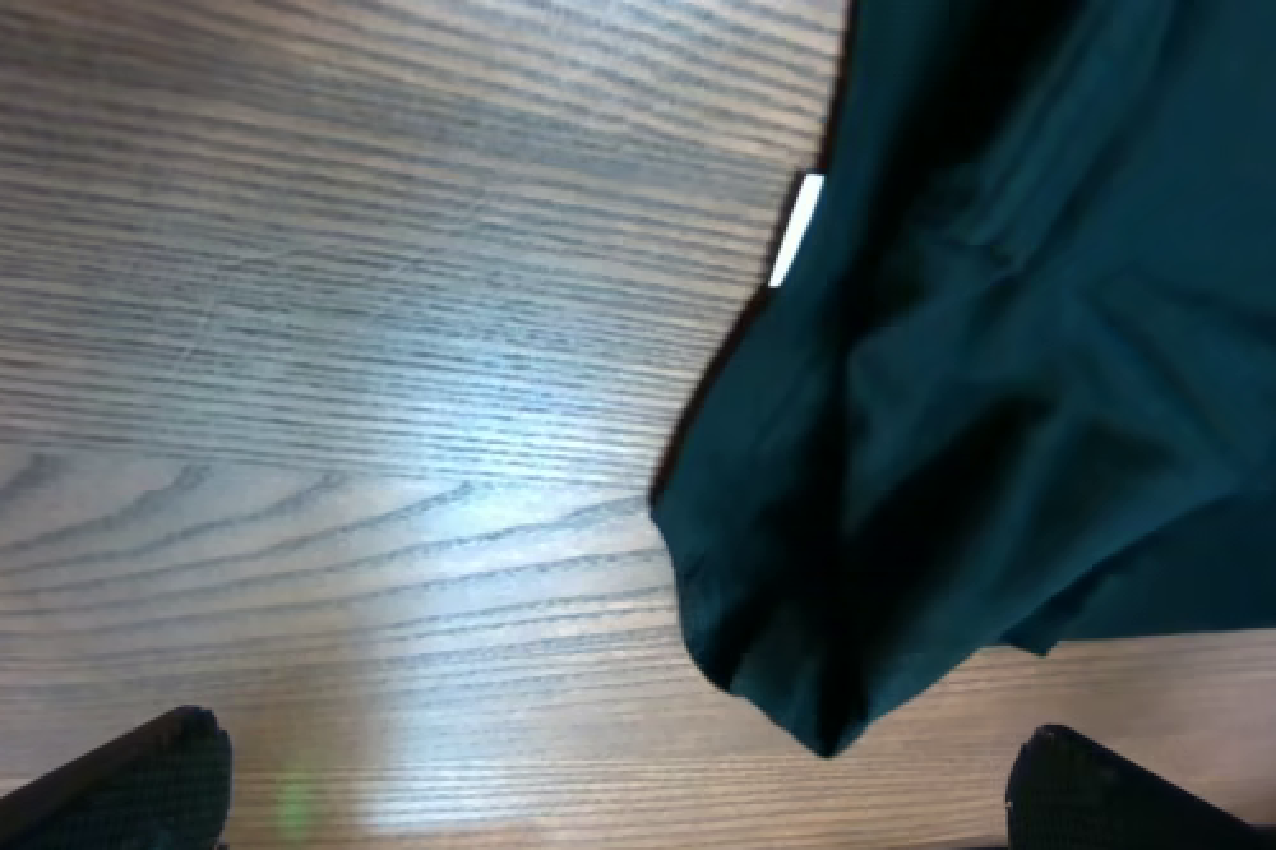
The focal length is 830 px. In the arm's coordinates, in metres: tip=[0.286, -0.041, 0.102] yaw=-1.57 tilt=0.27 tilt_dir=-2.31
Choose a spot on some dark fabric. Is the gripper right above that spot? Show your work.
Dark fabric: pixel (1101, 305)
Where the gripper would land: (524, 313)
Gap right in the image: about 0.150 m
Gap up in the image: about -0.009 m
Image right, in the arm's axes = (cos(yaw), sin(yaw)) = (cos(-1.57), sin(-1.57)) = (0.001, -1.000)
Image up, in the arm's axes = (-sin(yaw), cos(yaw)) = (1.000, 0.001)
Move = gap right * image right + gap up * image up = 0.150 * (0.001, -1.000) + (-0.009) * (1.000, 0.001) = (-0.009, -0.150) m
Target = tip + move = (0.286, -0.041) + (-0.009, -0.150) = (0.277, -0.191) m
Distance to move = sqrt((-0.009)^2 + (-0.150)^2) = 0.150 m
Lined up (within 0.02 m)? 0.150 >= 0.02, so no
